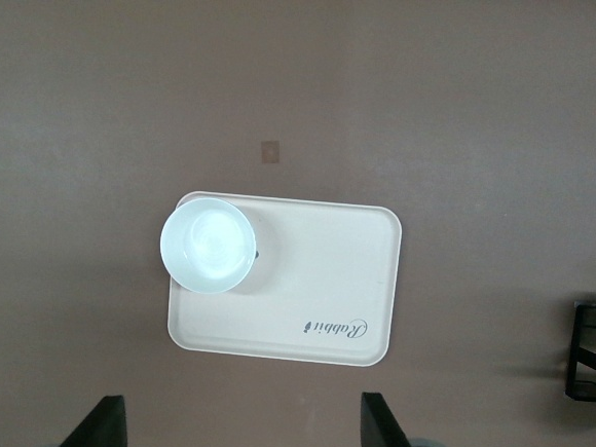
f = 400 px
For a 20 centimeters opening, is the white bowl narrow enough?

Yes

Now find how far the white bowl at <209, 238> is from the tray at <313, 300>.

16.6 centimeters

